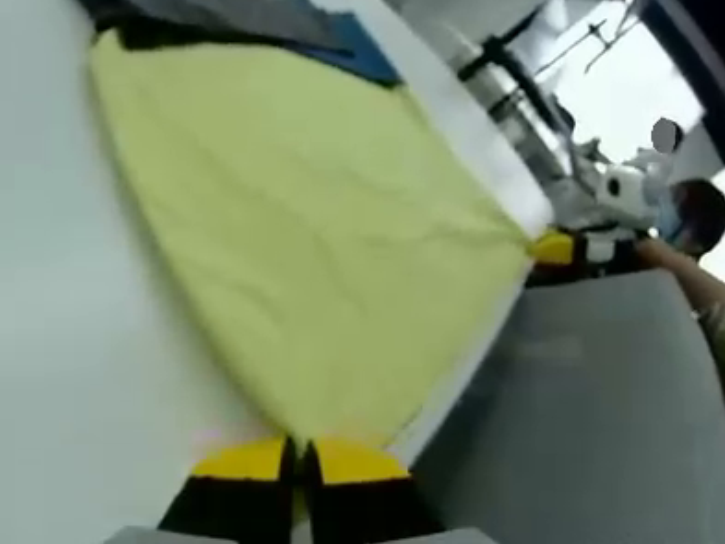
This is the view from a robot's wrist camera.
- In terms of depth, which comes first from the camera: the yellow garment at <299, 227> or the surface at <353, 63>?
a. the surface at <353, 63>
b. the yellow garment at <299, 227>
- b
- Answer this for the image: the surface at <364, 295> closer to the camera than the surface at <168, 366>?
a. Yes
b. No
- b
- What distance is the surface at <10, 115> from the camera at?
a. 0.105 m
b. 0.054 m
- a
